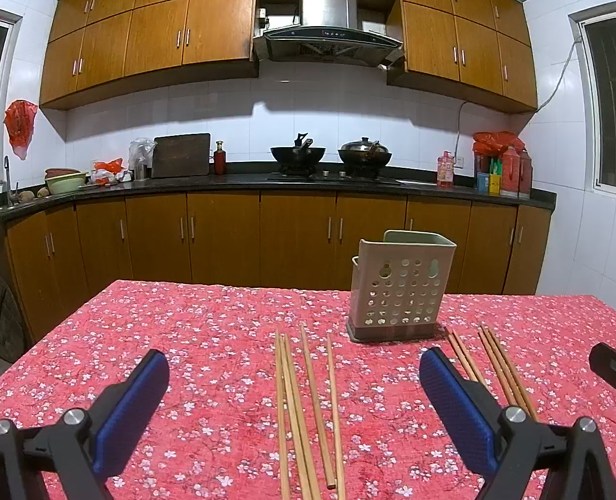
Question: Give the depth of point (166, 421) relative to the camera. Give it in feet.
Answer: approximately 0.8 feet

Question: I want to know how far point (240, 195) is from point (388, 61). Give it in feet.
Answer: approximately 4.5 feet

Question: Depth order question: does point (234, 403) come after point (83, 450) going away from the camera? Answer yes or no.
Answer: yes

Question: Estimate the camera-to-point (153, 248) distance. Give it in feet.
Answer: approximately 4.9 feet

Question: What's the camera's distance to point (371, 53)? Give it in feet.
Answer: approximately 5.2 feet

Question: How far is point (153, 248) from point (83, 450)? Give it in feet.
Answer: approximately 5.4 feet

